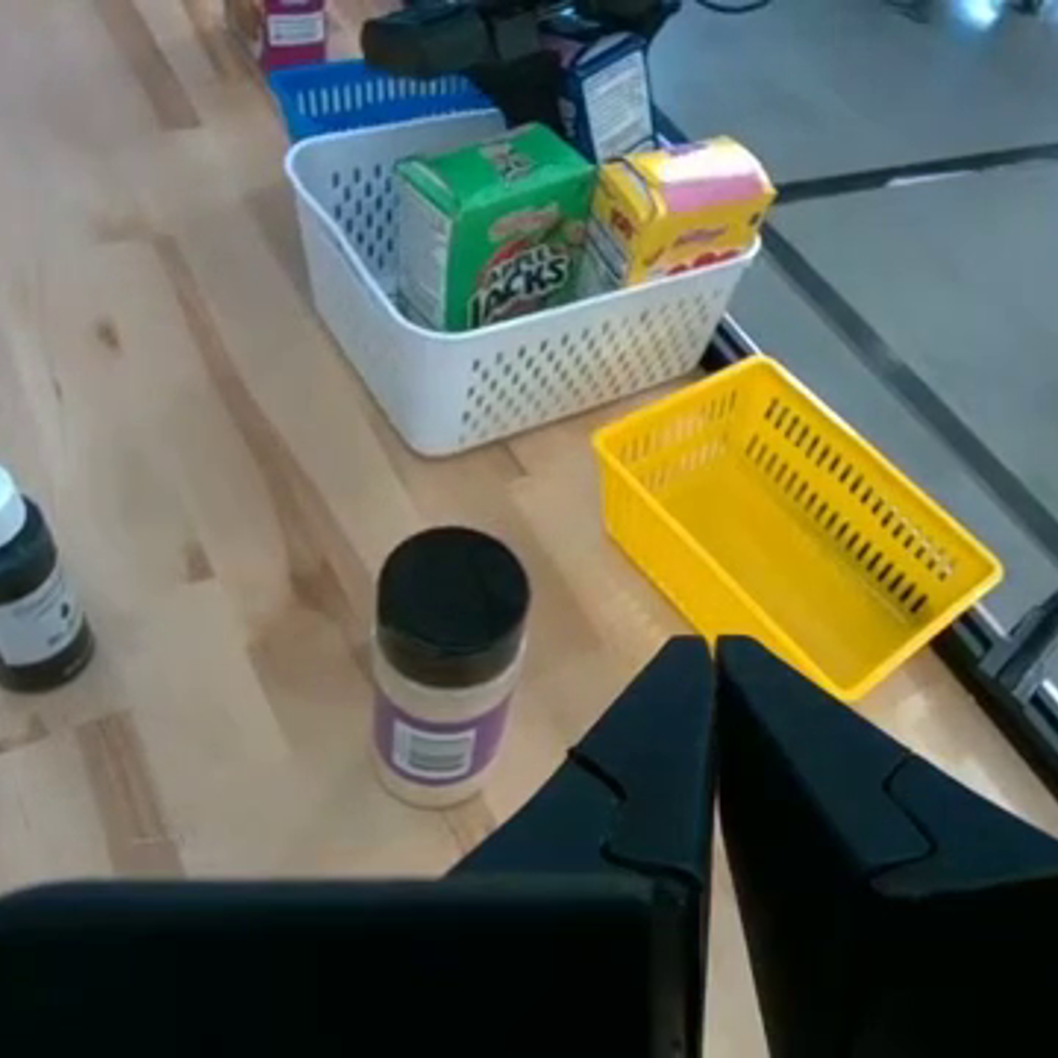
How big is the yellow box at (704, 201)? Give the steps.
Physical span ≈ 8.3 cm
Edge pixels: (592, 229), (771, 185)
Span in pixels = sqrt((771 - 592)^2 + (229 - 185)^2) = 184 px
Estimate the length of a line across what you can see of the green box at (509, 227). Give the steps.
Physical span ≈ 7.9 cm
Edge pixels: (401, 227), (583, 227)
Span in pixels = 583 - 401 = 182 px
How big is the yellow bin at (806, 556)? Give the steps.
Physical span ≈ 16.1 cm
Edge pixels: (641, 410), (912, 650)
Span in pixels = sqrt((912 - 641)^2 + (650 - 410)^2) = 362 px
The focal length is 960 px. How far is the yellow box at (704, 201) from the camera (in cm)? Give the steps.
Distance from the camera = focal length * physical span / span in pixels = 960 * 8.3 / 184 = 43.3 cm
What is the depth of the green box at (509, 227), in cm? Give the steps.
Distance from the camera = focal length * physical span / span in pixels = 960 * 7.9 / 182 = 41.7 cm
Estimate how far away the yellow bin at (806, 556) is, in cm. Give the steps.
Distance from the camera = focal length * physical span / span in pixels = 960 * 16.1 / 362 = 42.7 cm
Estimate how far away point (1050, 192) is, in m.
2.475
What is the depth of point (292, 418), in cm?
44.6
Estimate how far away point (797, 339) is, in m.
1.887
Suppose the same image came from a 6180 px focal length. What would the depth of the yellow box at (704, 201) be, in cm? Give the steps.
Distance from the camera = focal length * physical span / span in pixels = 6180 * 8.3 / 184 = 278.8 cm
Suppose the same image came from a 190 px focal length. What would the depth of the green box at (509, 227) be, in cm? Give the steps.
Distance from the camera = focal length * physical span / span in pixels = 190 * 7.9 / 182 = 8.2 cm
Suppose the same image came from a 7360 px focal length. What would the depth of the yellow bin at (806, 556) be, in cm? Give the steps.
Distance from the camera = focal length * physical span / span in pixels = 7360 * 16.1 / 362 = 327.3 cm
